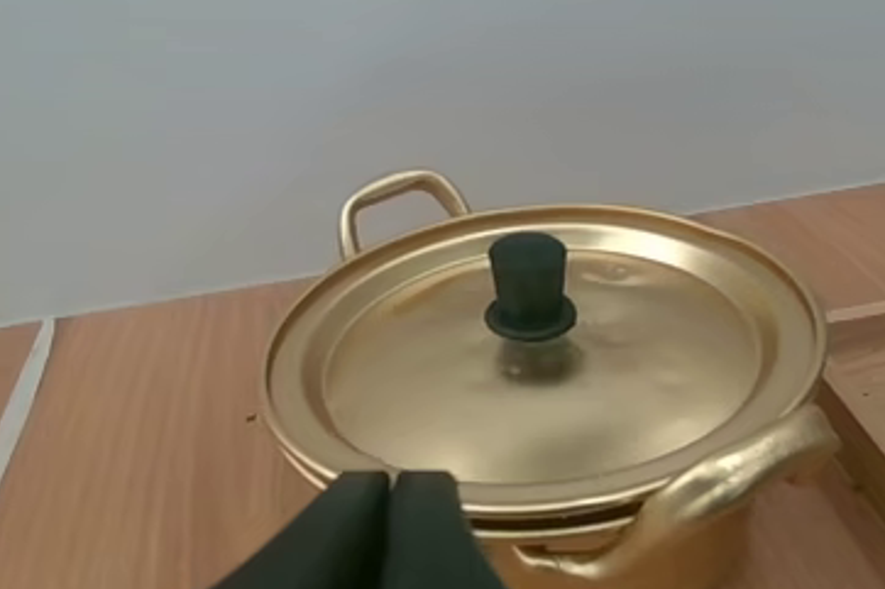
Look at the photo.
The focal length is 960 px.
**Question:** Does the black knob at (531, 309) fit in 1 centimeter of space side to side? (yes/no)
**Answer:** No.

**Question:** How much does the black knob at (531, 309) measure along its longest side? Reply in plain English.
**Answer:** Probably 3.2 centimeters.

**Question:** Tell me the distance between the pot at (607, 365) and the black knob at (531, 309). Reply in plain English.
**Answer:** Straight line: 2.8 centimeters.

